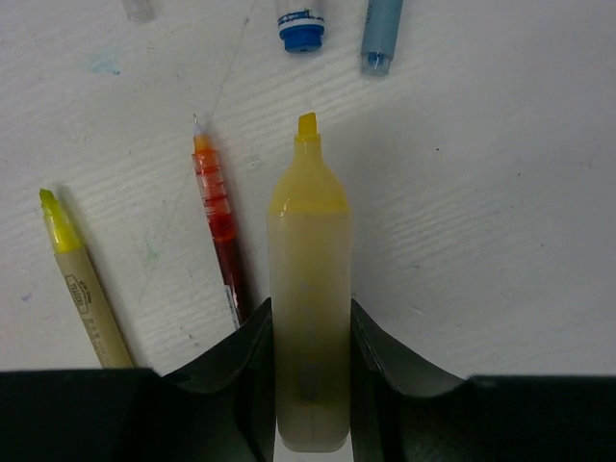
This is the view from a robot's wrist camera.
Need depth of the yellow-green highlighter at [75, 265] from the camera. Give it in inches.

6.0 inches

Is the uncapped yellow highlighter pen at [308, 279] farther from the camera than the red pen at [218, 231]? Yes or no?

no

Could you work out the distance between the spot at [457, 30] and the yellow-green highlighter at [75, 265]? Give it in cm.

17.2 centimeters

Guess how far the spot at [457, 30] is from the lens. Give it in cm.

13.2 centimeters

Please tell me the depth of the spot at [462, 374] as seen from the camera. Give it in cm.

16.5 centimeters

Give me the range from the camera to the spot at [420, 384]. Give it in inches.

2.7 inches

